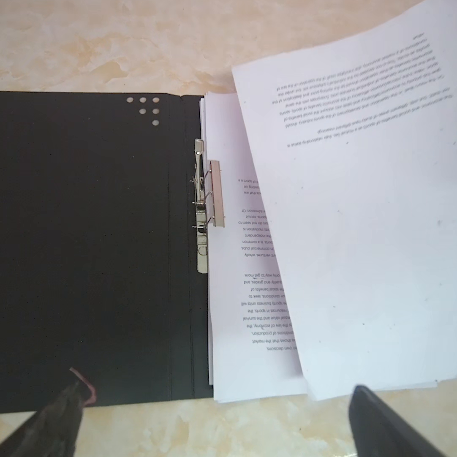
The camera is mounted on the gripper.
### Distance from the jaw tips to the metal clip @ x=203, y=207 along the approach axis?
0.221 m

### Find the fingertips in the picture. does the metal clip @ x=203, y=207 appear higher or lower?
higher

